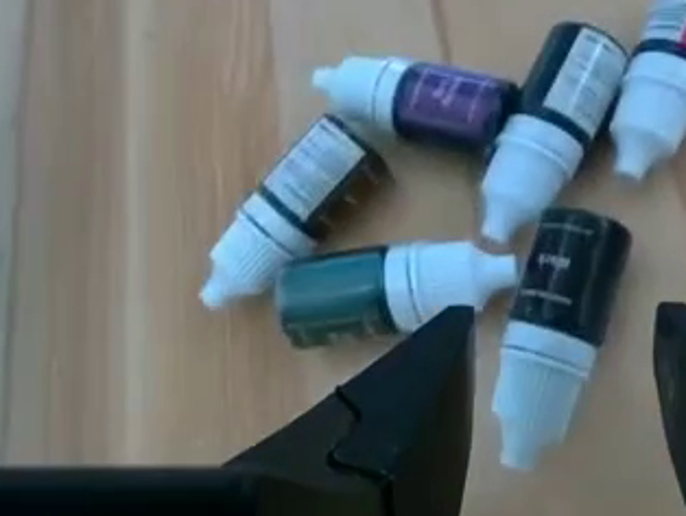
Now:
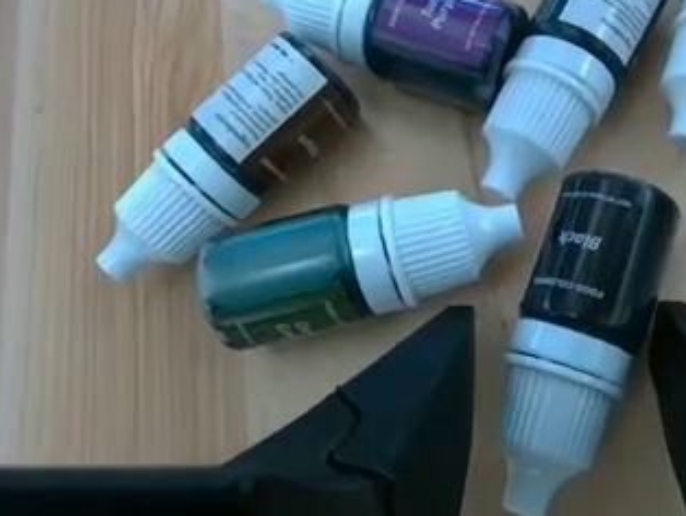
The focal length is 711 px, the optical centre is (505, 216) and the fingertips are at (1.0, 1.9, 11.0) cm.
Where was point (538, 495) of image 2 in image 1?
[527, 451]
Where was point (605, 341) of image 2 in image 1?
[574, 336]
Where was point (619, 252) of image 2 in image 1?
[583, 269]
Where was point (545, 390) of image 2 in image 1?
[529, 374]
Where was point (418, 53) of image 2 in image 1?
[433, 126]
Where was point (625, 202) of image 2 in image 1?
[588, 230]
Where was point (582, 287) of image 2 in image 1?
[555, 296]
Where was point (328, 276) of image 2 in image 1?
[368, 301]
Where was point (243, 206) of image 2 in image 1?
[305, 248]
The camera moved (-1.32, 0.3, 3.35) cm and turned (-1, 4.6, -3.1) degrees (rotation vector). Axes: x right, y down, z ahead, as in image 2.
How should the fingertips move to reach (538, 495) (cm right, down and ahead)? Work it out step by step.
Match in image 1: (527, 451)
Lens distortion: small
Corrected for the turn = (527, 451) rotated by (1, -4.6, 3.1) degrees = (458, 437)
Shift in x = 458 - 538 = -80 px
Pixels from centre = 458 - 505 = -47 px
Depth = (focal length · move right - pixels from centre · move ahead) / shift = (711 · (-1.32) - (-47) · 3.35) / (-80) = (-938.52 - (-157.45)) / (-80) = -781.07 / (-80) = 9.8 cm
Right of the camera = (x - centre x) · depth / focal length = (538 - 505) · 9.8 / 711 = 0.5 cm
Down from the camera = (y - centre y) · depth / focal length = (495 - 216) · 9.8 / 711 = 3.8 cm
From the fingertips = (right, down, depth) - fingertips = (0.5, 3.8, 9.8) - (1.0, 1.9, 11.0) = (-0.5, 1.9, -1.2) cm
If I closed now, would that point be between the fingertips? maybe
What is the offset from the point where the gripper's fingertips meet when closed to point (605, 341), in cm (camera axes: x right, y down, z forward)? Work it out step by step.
Match in image 1: (574, 336)
Lens distortion: small
Corrected for the turn = (574, 336) rotated by (1, -4.6, 3.1) degrees = (510, 325)
Shift in x = 510 - 605 = -95 px
Pixels from centre = 510 - 505 = 5 px
Depth = (focal length · move right - pixels from centre · move ahead) / shift = (711 · (-1.32) - 5 · 3.35) / (-95) = (-938.52 - 16.75) / (-95) = -955.27 / (-95) = 10.1 cm
Right of the camera = (x - centre x) · depth / focal length = (605 - 505) · 10.1 / 711 = 1.4 cm
Down from the camera = (y - centre y) · depth / focal length = (341 - 216) · 10.1 / 711 = 1.8 cm
From the fingertips = (right, down, depth) - fingertips = (1.4, 1.8, 10.1) - (1.0, 1.9, 11.0) = (0.4, -0.1, -0.9) cm
If I closed now, would that point be between the fingertips? yes
